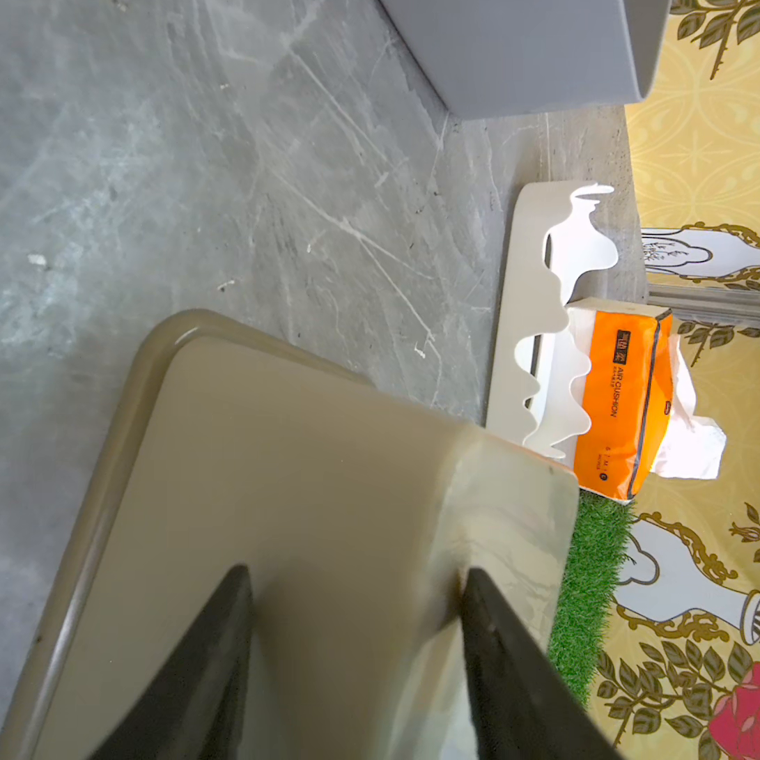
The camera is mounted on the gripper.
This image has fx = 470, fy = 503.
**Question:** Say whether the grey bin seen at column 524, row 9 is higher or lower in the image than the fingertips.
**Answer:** higher

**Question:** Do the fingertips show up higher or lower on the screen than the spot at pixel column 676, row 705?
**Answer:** higher

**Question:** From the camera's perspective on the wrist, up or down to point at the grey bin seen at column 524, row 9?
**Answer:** up

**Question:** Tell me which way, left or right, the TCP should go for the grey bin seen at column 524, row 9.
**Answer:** right

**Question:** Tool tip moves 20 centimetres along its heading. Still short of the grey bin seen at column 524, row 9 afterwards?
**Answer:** nope

